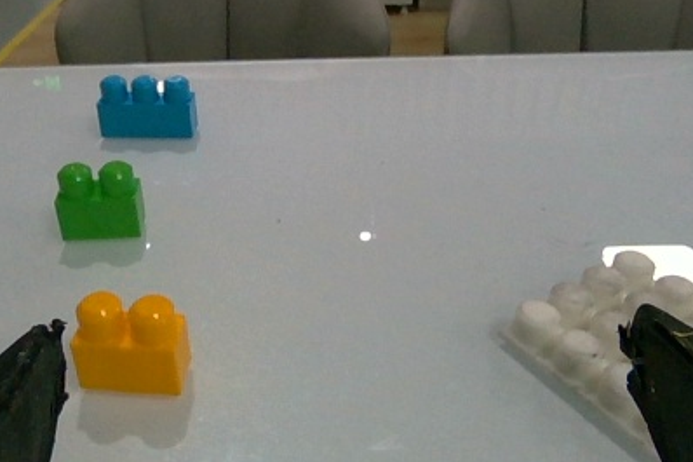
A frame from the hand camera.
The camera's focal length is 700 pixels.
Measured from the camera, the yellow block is 40cm away.
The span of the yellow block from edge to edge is 7cm.
